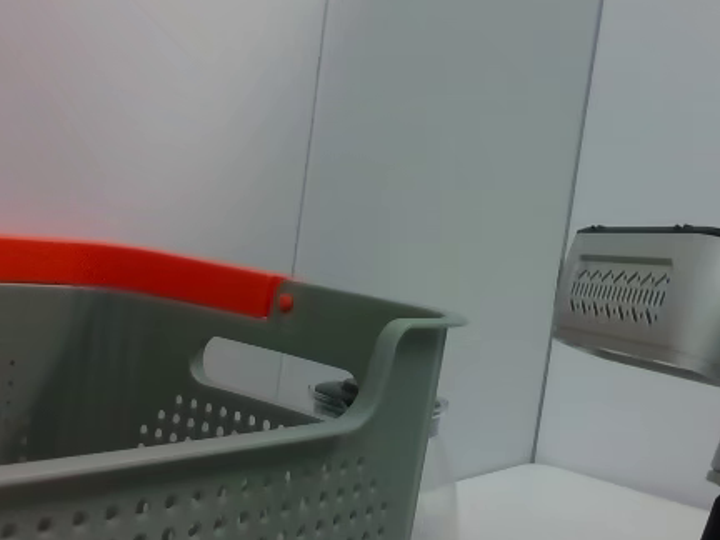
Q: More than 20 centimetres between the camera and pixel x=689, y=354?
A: Yep
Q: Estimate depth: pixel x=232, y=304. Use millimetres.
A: It's about 527 millimetres away.
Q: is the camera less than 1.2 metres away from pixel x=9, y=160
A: Yep
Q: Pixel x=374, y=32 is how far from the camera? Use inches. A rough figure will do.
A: Roughly 30 inches from the viewpoint.
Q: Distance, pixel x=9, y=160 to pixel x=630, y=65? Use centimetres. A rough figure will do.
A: Around 66 centimetres, point to point.
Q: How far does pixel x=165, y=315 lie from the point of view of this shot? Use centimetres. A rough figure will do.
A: That's 55 centimetres.
